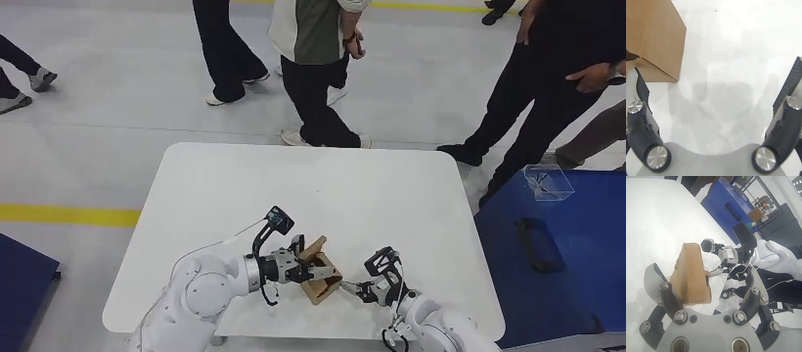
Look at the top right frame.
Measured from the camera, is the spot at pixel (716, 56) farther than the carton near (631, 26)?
Yes.
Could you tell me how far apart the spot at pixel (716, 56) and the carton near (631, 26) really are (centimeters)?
Around 10.2 cm.
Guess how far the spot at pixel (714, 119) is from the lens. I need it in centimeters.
I'd say 16.7 cm.
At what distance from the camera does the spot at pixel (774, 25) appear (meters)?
0.178 m or so.
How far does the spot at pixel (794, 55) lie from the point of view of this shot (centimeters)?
It's 16.8 cm away.
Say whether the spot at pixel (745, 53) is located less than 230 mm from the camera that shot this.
Yes.
